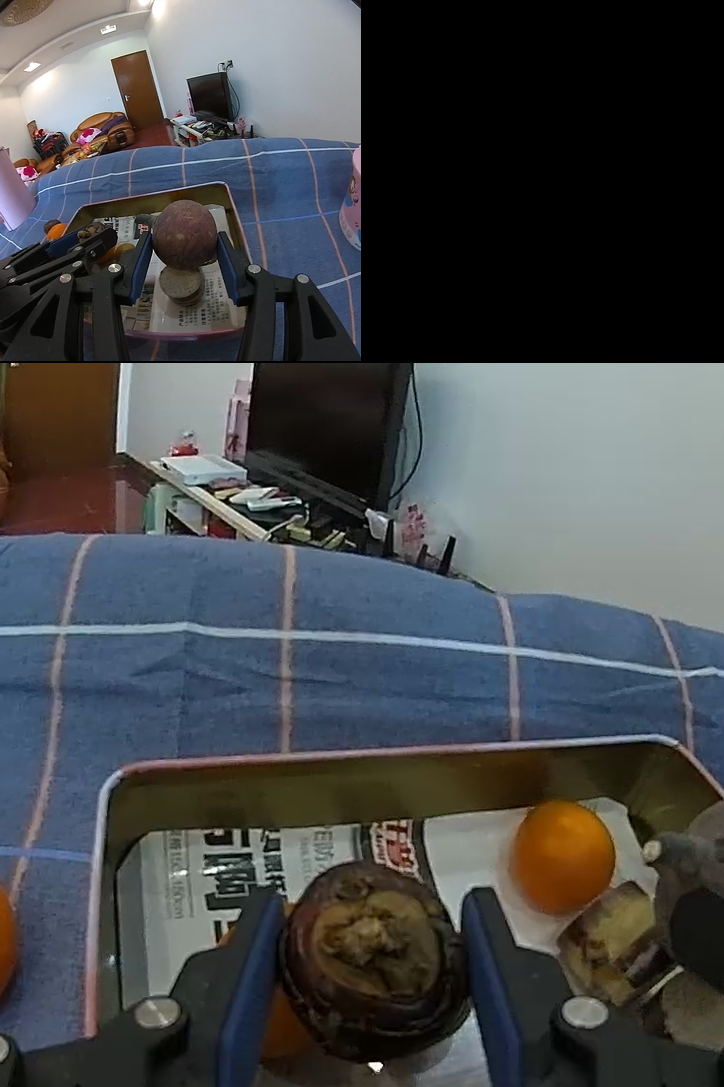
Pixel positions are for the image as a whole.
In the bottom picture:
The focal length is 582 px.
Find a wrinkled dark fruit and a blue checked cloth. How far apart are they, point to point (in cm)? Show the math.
Wrinkled dark fruit: pixel (377, 960), depth ≈ 10.1 cm
Blue checked cloth: pixel (294, 679), depth ≈ 21.4 cm
Difference across the image ≈ 7.2 cm
Depth difference = 21.4 − 10.1 = 11.3 cm
Total distance = √(difference across the image² + depth difference²) = √(7.2² + 11.3²) = 13.4 cm
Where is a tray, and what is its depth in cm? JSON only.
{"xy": [389, 773], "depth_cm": 17.7}
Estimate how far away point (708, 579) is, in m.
0.90
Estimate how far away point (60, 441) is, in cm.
315.0
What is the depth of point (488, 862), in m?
0.20
